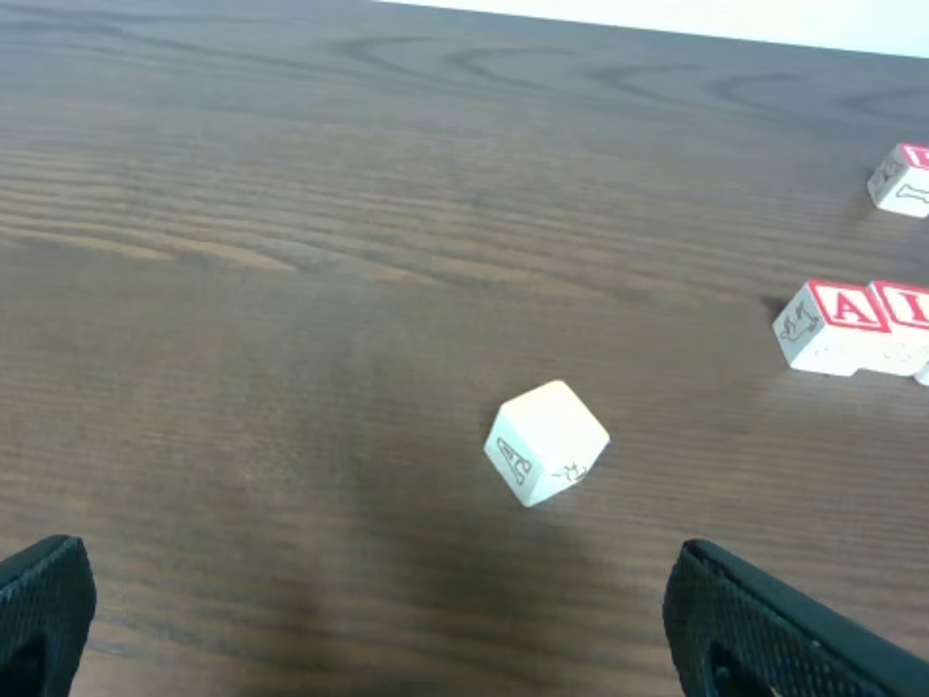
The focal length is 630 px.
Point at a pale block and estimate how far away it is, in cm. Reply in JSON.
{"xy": [914, 310], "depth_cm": 28.3}
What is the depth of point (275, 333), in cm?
28.3
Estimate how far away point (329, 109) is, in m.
0.412
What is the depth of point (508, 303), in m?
0.308
